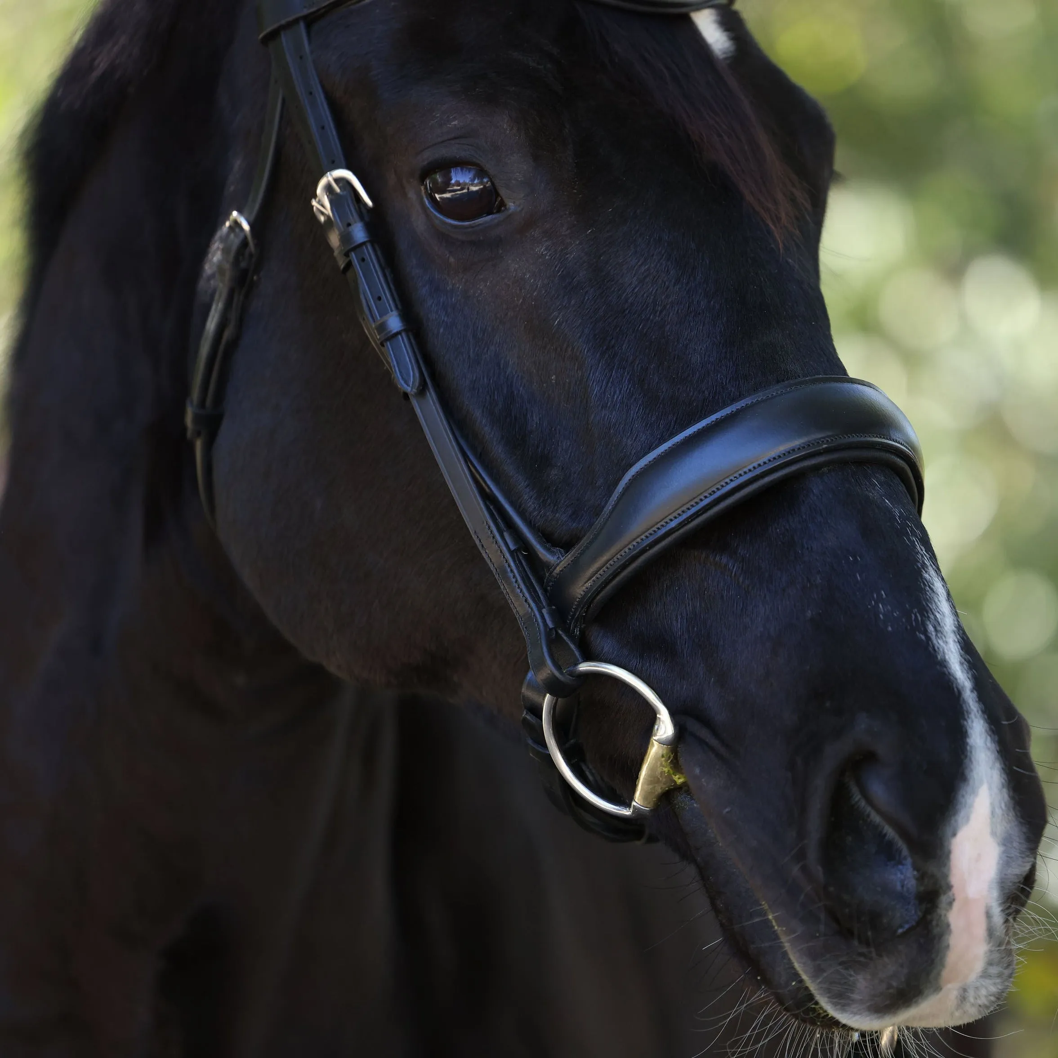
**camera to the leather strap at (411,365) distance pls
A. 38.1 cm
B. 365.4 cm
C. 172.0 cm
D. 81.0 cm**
D. 81.0 cm

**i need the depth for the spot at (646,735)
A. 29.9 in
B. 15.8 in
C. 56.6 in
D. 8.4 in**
A. 29.9 in

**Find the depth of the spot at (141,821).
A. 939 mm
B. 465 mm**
A. 939 mm

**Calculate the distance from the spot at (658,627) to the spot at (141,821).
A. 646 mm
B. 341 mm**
B. 341 mm

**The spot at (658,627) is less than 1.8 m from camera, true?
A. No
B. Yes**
B. Yes

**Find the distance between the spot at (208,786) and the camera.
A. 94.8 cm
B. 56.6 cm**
A. 94.8 cm

